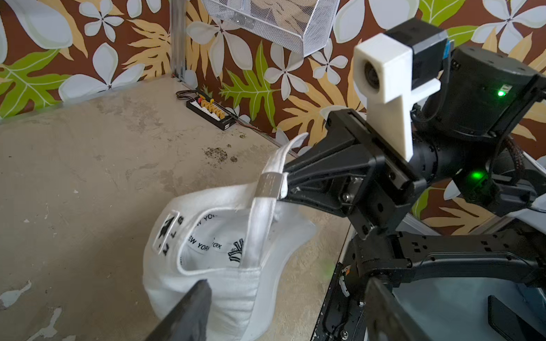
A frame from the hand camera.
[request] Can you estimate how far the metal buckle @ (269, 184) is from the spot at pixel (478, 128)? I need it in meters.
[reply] Around 0.183 m.
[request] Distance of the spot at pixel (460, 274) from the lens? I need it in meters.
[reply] Around 0.352 m.
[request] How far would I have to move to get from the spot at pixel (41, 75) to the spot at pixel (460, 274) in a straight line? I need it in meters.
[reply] Around 0.902 m.
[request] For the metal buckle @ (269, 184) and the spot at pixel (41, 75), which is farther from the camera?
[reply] The spot at pixel (41, 75).
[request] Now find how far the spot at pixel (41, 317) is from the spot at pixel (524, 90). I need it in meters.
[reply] Around 0.569 m.
